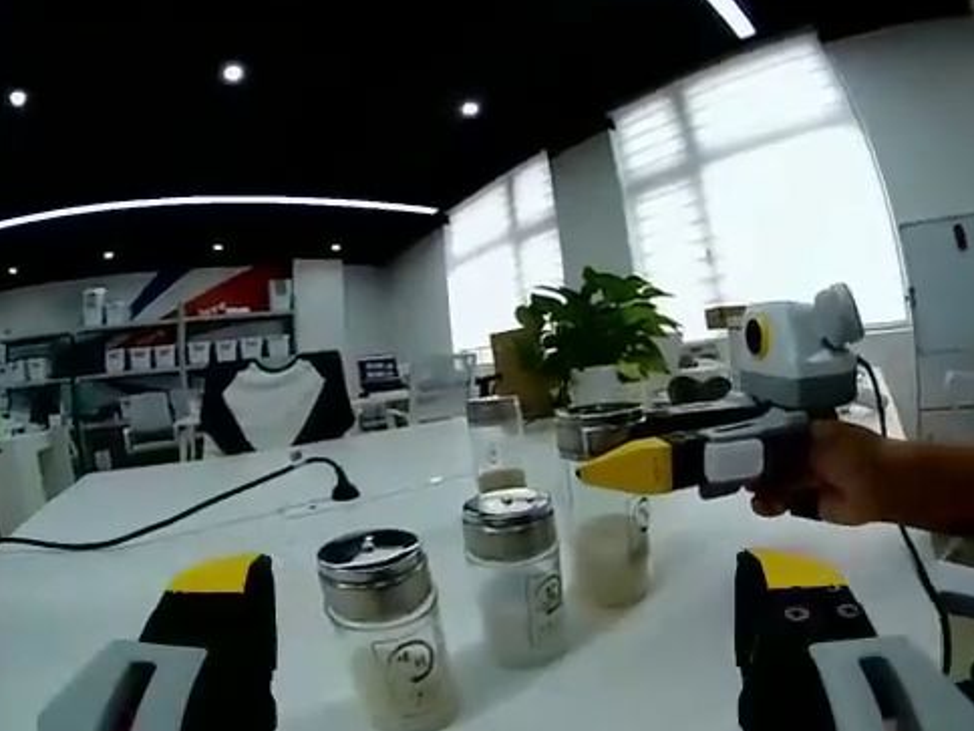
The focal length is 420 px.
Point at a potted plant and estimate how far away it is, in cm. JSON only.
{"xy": [590, 341], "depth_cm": 96.3}
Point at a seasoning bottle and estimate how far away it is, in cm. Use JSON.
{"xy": [377, 582], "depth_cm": 13.0}
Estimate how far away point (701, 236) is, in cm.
228.0
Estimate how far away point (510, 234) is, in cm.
367.1
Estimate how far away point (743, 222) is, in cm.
204.6
